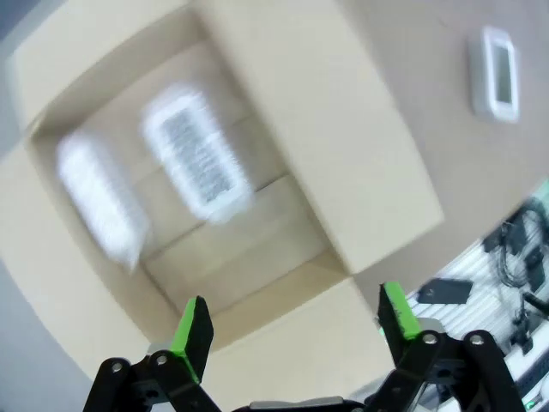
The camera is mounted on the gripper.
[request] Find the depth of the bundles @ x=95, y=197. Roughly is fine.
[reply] Estimated at 33 cm.
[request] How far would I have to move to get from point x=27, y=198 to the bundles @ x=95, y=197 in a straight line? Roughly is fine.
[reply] About 9 cm, straight-line.
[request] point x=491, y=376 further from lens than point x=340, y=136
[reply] No
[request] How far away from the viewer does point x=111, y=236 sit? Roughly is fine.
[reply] About 34 cm.
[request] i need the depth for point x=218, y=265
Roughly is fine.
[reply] Roughly 43 cm from the viewpoint.
